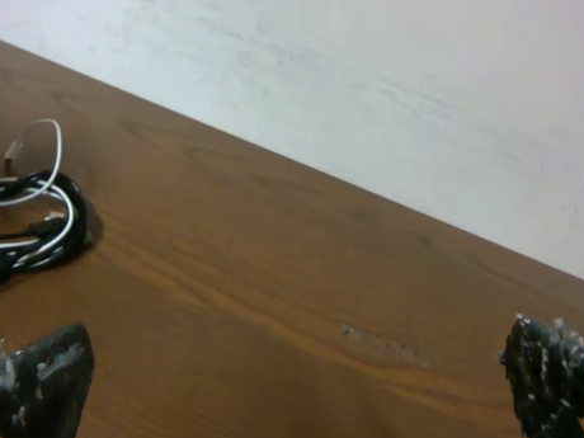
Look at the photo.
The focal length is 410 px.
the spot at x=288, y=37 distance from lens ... 54 centimetres
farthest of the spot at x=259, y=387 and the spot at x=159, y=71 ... the spot at x=159, y=71
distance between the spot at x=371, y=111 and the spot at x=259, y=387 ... 40 centimetres
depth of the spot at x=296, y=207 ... 50 centimetres
